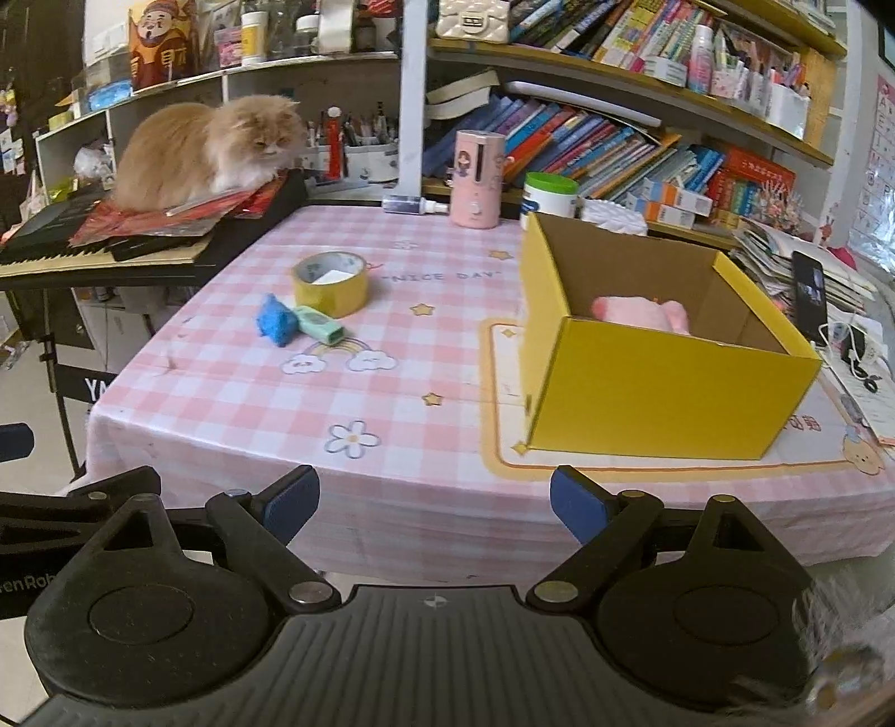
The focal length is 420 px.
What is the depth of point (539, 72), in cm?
63.9
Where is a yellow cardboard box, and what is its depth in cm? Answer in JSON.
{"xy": [716, 392], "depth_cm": 25.6}
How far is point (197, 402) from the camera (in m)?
0.33
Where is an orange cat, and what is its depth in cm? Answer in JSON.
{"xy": [188, 152], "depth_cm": 57.5}
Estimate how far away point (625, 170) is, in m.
0.72
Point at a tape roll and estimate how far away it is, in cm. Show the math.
Position in the image: (330, 281)
Edges: (294, 289), (367, 281)
Span in the image = √((367 - 294)² + (289 - 281)²) = 73 px
Physical span ≈ 8.0 cm
Depth = focal length · physical span / span in the image = 420 · 8.0 / 73 = 46.0 cm
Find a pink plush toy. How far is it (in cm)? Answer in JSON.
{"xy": [629, 311], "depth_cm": 33.4}
